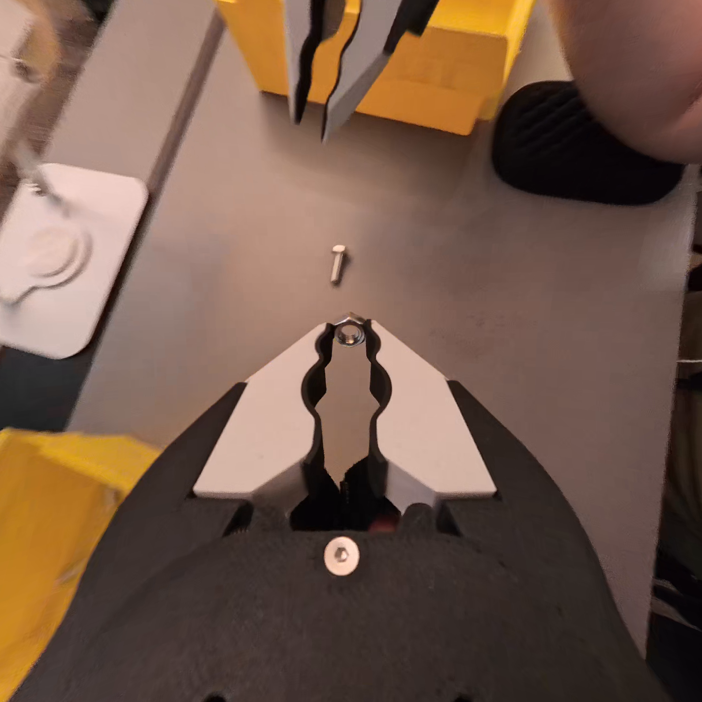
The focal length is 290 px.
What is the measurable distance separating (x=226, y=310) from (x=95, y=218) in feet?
0.677

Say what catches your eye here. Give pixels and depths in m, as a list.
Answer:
- grey counter (494, 285): 0.306 m
- hex nut (348, 336): 0.156 m
- steel bolt (336, 264): 0.315 m

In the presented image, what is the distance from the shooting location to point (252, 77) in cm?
37.4

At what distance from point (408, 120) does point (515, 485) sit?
40.3 centimetres

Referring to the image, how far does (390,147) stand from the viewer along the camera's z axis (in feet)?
1.122

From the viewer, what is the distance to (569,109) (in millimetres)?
310

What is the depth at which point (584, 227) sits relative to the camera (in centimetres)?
30.8

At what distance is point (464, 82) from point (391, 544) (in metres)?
0.376

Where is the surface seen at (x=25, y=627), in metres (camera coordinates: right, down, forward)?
(-0.295, 0.250, 0.267)

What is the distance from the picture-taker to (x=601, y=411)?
0.278 metres

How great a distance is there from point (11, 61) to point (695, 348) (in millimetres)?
653

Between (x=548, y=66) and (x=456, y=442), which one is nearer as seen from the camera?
(x=456, y=442)

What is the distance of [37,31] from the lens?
228mm

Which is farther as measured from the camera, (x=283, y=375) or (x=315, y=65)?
(x=315, y=65)

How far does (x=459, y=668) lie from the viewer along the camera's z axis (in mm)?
39

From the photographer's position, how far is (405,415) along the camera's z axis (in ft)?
0.270

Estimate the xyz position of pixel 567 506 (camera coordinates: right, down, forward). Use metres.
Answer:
(0.045, 0.032, 0.061)

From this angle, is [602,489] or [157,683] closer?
[157,683]
